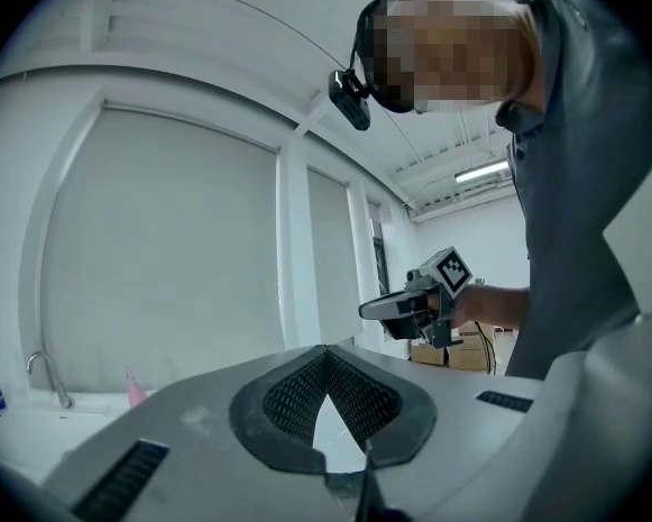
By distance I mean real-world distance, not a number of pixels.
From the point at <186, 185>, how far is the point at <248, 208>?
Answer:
44.9 cm
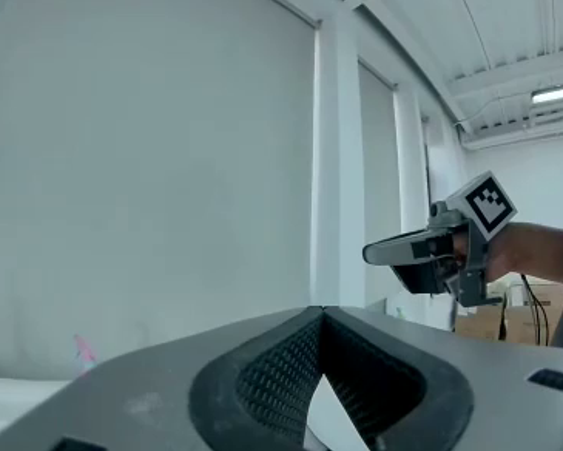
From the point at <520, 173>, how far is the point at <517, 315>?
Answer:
243.4 cm
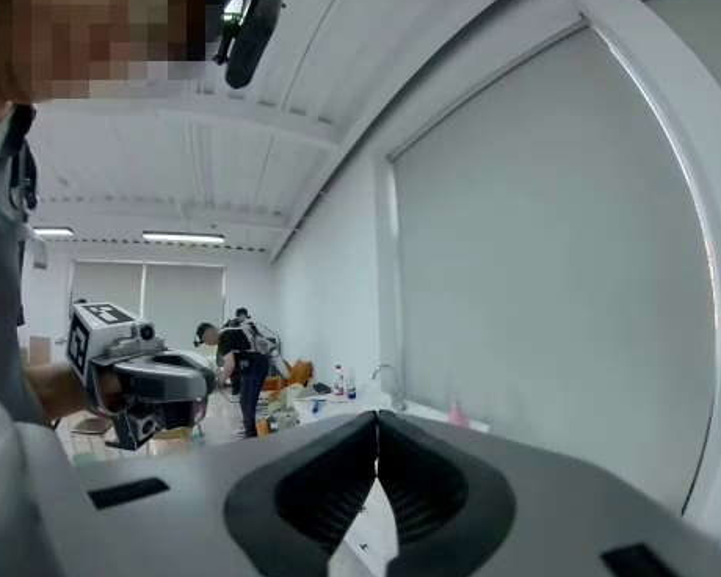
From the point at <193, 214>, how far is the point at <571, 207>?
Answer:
357.3 cm
